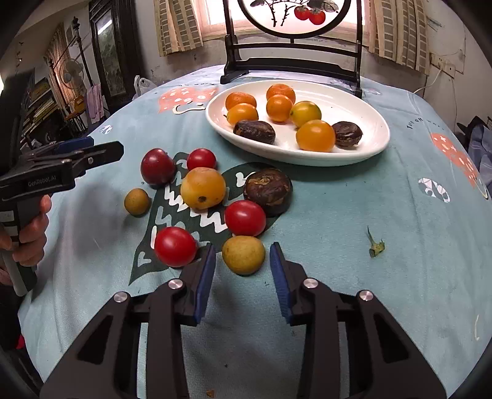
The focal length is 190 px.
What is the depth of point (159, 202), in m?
0.179
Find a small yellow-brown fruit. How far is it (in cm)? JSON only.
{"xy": [244, 254], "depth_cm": 11.3}
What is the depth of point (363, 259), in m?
0.114
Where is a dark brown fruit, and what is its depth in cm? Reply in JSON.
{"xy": [267, 190], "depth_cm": 14.3}
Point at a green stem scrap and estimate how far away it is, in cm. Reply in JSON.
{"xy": [376, 249], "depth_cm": 11.4}
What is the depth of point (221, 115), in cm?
24.6
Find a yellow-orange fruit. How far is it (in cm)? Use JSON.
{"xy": [203, 188], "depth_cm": 14.8}
